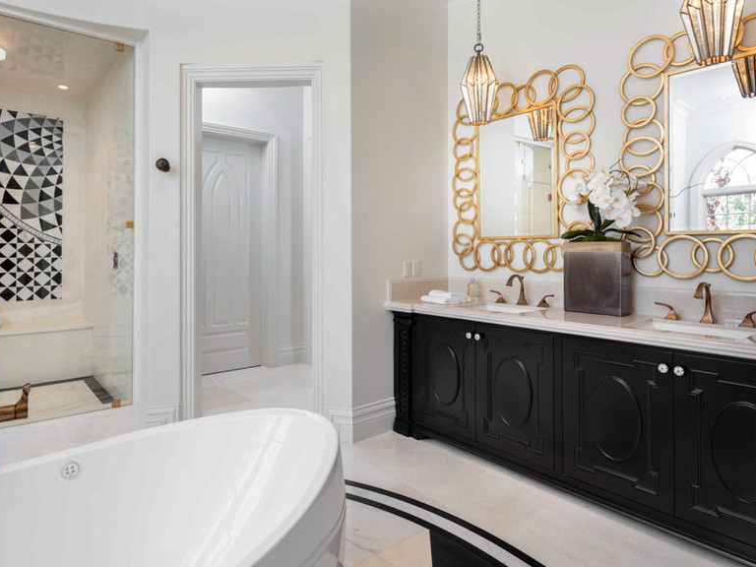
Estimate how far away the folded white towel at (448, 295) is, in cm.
283.0
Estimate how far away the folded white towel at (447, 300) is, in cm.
283.9
